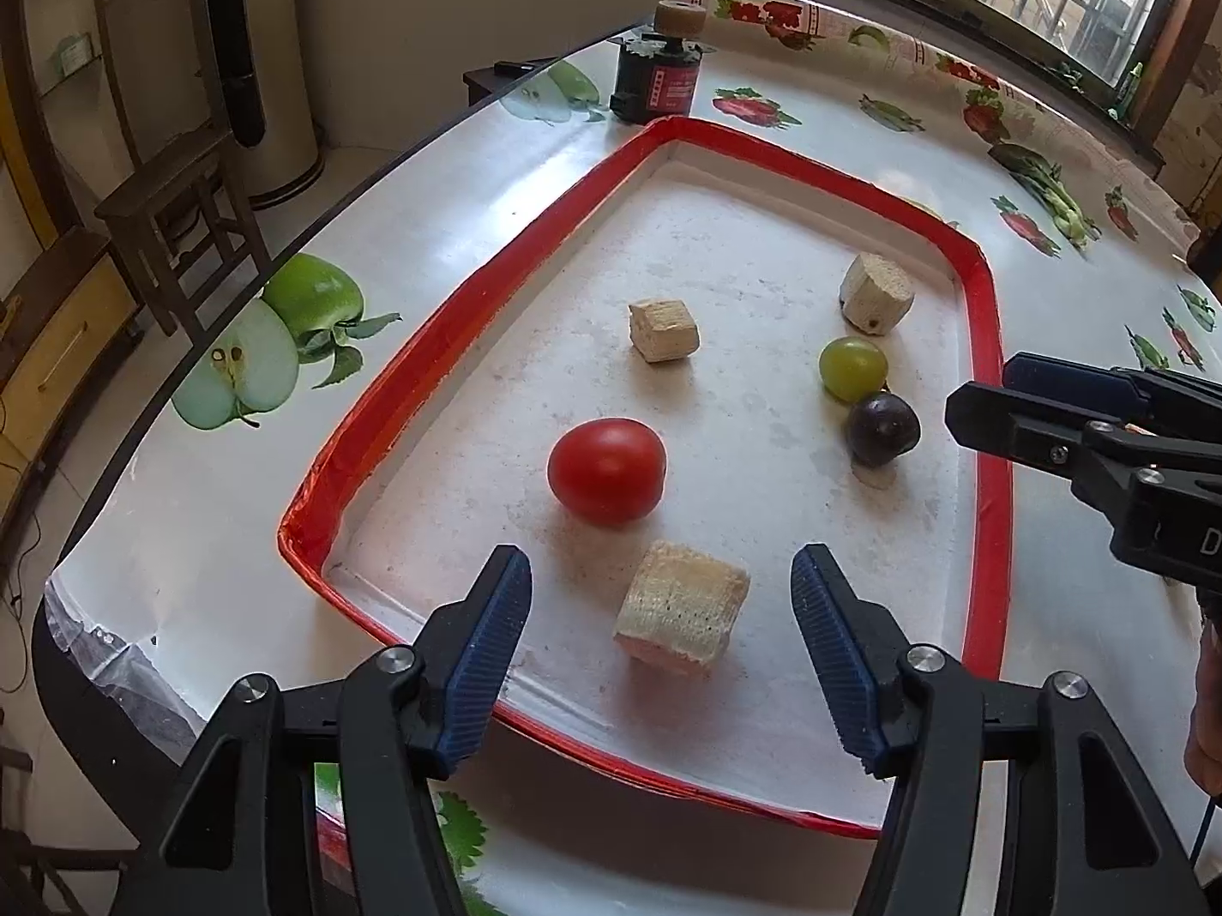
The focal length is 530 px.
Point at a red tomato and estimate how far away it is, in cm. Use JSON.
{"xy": [607, 468], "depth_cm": 14.3}
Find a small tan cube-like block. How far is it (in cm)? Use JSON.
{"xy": [683, 599], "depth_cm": 12.3}
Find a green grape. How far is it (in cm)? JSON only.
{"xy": [850, 364], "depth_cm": 19.1}
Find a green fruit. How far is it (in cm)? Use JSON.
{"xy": [311, 294], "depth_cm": 18.0}
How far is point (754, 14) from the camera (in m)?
0.423
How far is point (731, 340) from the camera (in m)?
0.214
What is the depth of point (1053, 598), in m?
0.169
